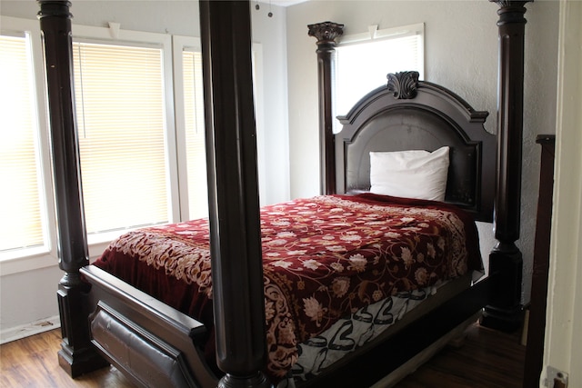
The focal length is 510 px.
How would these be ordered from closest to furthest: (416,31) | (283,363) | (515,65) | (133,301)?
(283,363) → (133,301) → (515,65) → (416,31)

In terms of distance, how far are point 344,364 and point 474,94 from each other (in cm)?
230

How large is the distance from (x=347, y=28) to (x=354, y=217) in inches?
78.6

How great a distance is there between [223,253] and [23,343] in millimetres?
2591

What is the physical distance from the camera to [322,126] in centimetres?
441

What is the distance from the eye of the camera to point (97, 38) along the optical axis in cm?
385

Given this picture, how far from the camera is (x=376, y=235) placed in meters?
2.74

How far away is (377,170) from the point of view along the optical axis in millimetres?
3932

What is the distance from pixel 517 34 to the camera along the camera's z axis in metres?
3.18

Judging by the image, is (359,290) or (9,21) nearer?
(359,290)

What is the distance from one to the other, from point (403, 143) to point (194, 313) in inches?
91.0

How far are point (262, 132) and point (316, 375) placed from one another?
3.13 m

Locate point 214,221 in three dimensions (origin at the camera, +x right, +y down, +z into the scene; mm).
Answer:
(-247, 88, 1638)

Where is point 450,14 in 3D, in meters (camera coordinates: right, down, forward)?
(1.18, -1.33, 3.75)

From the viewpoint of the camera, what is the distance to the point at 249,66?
1553mm

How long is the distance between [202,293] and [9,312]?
7.12 feet

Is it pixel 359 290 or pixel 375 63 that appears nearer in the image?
pixel 359 290

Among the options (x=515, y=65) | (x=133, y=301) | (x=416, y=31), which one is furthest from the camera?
(x=416, y=31)

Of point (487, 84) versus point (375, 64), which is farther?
point (375, 64)

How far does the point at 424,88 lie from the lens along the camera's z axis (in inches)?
145

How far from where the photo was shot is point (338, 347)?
89.5 inches

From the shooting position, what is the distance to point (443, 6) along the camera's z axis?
3.79 m

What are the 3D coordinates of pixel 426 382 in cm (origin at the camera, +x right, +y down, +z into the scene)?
(74, 103, 278)
